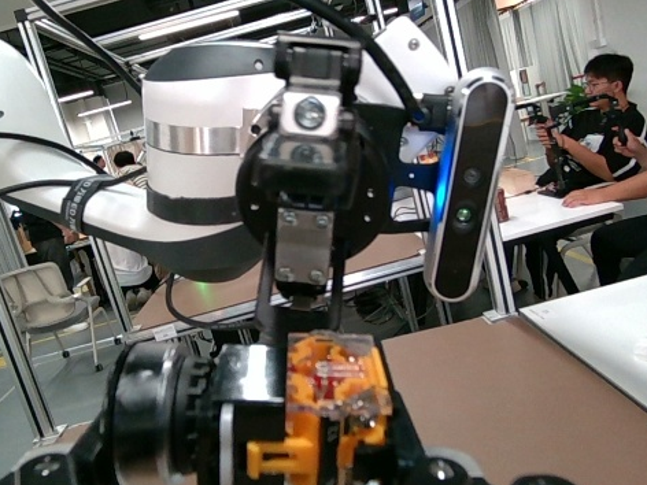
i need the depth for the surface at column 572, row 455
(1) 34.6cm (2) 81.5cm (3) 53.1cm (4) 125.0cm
(2) 81.5cm
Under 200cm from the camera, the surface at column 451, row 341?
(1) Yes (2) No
(1) Yes
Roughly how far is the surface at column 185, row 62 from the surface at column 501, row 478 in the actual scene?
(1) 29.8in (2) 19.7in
(1) 29.8in
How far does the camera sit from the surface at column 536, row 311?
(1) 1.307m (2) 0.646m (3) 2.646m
(1) 1.307m
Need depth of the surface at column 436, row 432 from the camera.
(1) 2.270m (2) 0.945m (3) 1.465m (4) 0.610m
(2) 0.945m
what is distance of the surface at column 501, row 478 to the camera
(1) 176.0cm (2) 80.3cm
(2) 80.3cm
